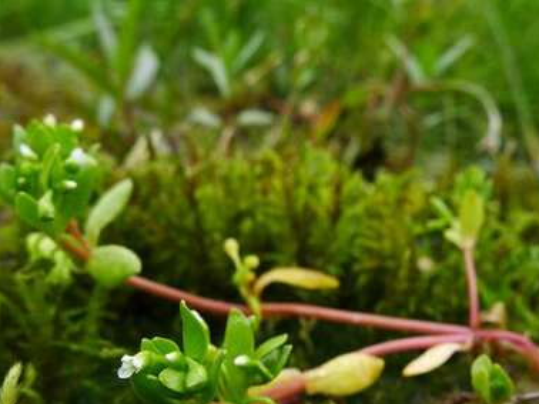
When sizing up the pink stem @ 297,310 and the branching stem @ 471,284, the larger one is the pink stem.
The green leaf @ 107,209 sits 13.2cm from the camera.
